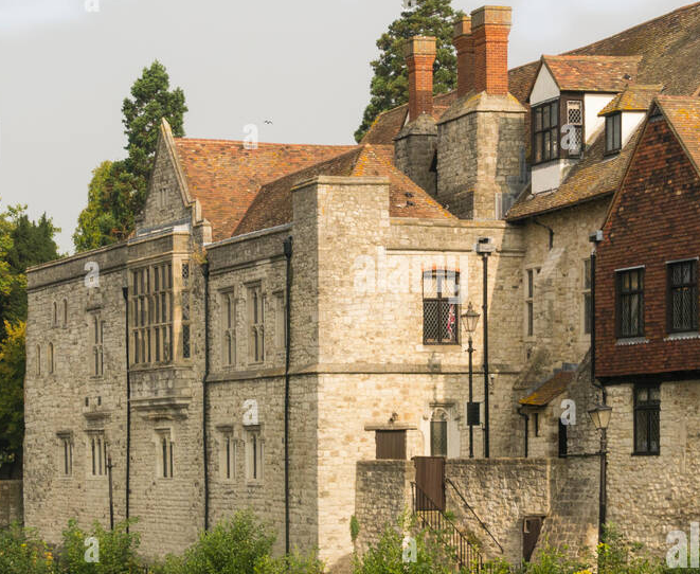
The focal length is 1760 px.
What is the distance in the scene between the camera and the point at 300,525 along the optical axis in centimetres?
3827

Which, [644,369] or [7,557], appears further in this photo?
[7,557]

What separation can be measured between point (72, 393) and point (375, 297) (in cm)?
1596

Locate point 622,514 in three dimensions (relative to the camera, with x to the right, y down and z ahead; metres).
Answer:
(5.04, 4.21, 32.35)

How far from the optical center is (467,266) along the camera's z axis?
3901 centimetres

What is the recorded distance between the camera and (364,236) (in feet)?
125

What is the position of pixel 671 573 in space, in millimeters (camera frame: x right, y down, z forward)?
(5204, 4631, 28180)

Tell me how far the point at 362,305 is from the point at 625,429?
7.75m

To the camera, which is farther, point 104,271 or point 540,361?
point 104,271

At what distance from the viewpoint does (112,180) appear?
220 ft

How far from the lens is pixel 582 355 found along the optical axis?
36861mm

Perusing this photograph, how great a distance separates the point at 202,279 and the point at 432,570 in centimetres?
1257

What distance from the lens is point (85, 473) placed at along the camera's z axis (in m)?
50.3

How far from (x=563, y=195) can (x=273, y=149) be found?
14369 mm

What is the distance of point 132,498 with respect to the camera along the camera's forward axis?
4696cm

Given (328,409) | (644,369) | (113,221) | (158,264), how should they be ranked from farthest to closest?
(113,221) → (158,264) → (328,409) → (644,369)

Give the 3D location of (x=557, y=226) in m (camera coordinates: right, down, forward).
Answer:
(4.50, -1.32, 38.06)

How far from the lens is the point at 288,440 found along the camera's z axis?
3897 cm

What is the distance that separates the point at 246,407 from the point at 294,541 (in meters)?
3.93

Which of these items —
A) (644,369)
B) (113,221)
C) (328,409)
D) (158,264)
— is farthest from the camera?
(113,221)

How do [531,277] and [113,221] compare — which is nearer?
[531,277]

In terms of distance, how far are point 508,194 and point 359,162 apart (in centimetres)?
364

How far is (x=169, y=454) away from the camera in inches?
1767
